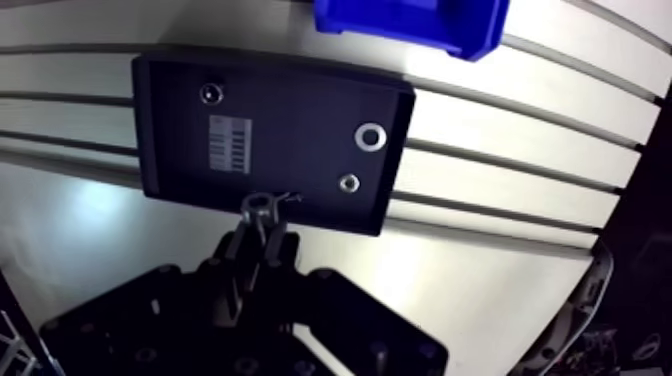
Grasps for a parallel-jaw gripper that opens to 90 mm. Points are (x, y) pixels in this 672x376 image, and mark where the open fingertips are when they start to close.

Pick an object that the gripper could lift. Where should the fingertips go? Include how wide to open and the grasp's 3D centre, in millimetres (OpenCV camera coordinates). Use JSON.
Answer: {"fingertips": [[268, 79], [272, 44]], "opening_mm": 27, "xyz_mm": [-44, -97, 260]}

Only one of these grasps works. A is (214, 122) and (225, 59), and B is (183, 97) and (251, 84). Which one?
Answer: B

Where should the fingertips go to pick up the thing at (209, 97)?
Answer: [[195, 82], [236, 99]]

